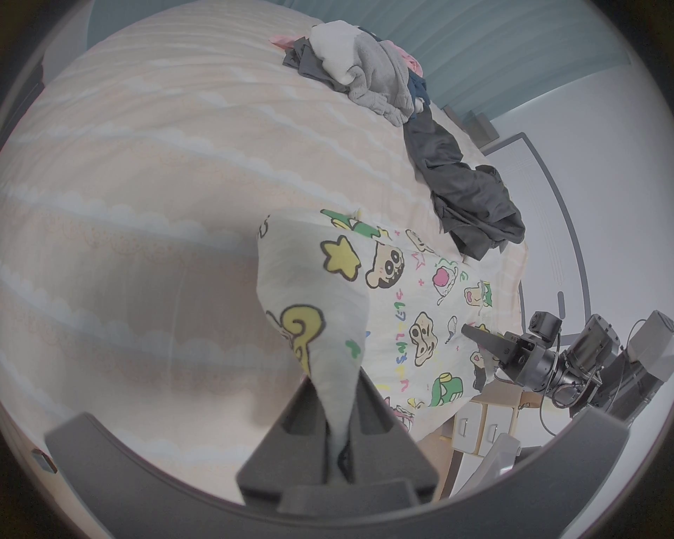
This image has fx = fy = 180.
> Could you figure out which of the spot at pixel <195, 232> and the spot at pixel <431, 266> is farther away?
spot at pixel <431, 266>
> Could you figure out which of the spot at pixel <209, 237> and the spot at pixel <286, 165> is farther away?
spot at pixel <286, 165>
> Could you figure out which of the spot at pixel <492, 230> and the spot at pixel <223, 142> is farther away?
spot at pixel <492, 230>
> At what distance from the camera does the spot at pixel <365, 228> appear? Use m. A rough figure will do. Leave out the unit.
0.14
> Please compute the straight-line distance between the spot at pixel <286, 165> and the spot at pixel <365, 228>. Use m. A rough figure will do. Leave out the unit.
0.10
